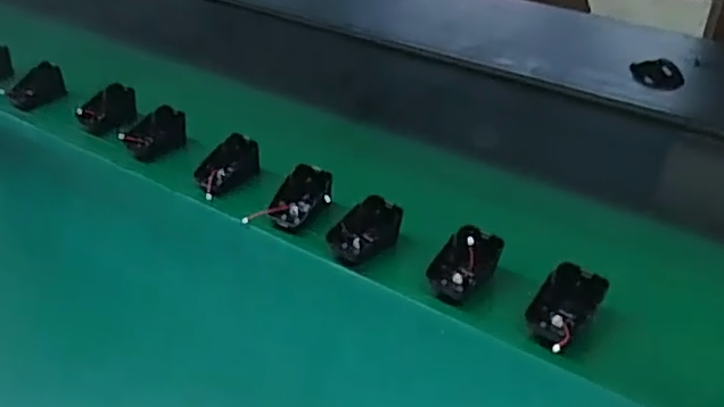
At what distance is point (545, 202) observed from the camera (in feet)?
2.116

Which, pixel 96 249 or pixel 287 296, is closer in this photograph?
pixel 287 296

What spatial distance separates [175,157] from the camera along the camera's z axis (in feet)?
2.424

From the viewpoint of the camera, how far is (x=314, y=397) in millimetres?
473

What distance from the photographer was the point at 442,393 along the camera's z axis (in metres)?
0.466

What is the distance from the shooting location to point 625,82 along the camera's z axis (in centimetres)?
92.6

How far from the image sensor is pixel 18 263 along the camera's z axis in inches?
24.31

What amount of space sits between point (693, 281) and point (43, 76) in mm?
729

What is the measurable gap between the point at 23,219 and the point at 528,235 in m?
0.466

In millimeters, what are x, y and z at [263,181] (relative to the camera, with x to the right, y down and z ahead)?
(-98, -22, 699)

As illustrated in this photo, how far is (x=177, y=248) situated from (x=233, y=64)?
1.531 ft

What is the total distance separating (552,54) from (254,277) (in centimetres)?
63.7

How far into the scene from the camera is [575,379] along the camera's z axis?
483mm

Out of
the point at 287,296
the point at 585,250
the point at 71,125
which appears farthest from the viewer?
the point at 71,125

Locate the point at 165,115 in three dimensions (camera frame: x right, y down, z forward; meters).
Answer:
(-0.212, -0.095, 0.755)

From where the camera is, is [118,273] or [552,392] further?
[118,273]

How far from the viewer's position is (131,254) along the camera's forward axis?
620mm

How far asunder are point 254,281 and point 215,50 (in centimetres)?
56.8

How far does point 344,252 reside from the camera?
0.606 meters

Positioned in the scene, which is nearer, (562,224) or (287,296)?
(287,296)

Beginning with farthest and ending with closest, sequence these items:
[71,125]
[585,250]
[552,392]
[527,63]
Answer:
[527,63], [71,125], [585,250], [552,392]

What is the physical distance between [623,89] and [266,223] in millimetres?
533

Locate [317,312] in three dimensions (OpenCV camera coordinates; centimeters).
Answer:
(-3.4, 8.3, 53.2)
